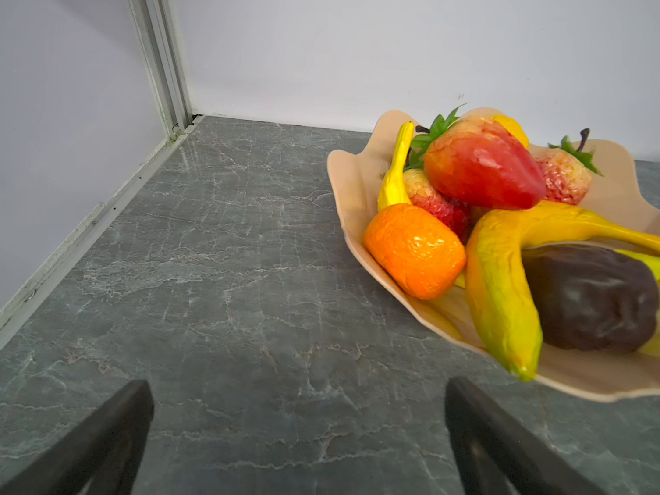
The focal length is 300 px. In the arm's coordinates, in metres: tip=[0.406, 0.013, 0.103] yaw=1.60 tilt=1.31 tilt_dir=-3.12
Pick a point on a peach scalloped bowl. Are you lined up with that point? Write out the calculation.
Peach scalloped bowl: pixel (638, 378)
Spot straight below the gripper: (287, 472)
Gap right in the picture ≈ 0.164 m
Gap up in the picture ≈ 0.020 m
Picture right, in the arm's axes = (cos(yaw), sin(yaw)) = (cos(1.60), sin(1.60)) = (-0.029, 1.000)
Picture up, in the arm's axes = (-sin(yaw), cos(yaw)) = (-1.000, -0.029)
Move = gap right × picture right + gap up × picture up = 0.164 × (-0.029, 1.000) + 0.020 × (-1.000, -0.029) = (-0.025, 0.163) m
Goal = tip + move = (0.406, 0.013) + (-0.025, 0.163) = (0.381, 0.176) m
Length of the move = √((-0.025)² + 0.163²) = 0.165 m
Lined up (within 0.02 m)? 0.165 ≥ 0.02, so no
